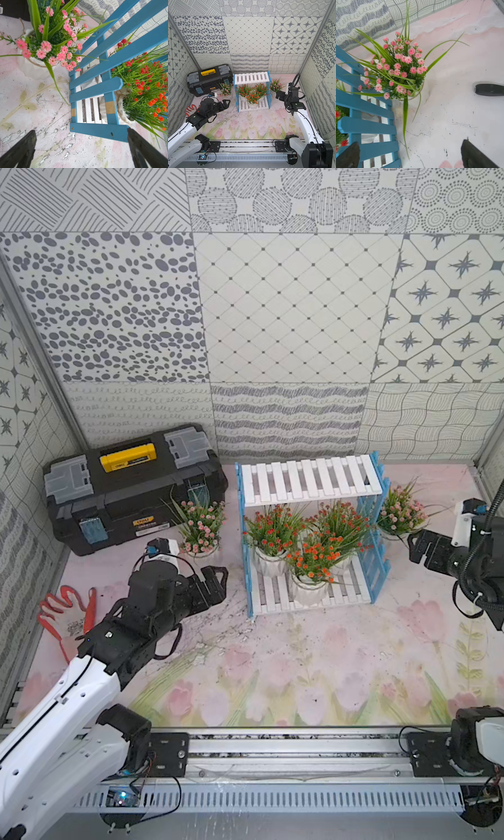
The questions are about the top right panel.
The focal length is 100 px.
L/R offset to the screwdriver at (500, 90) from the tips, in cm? 19.4 centimetres right
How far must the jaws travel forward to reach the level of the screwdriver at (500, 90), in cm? 13.6 centimetres
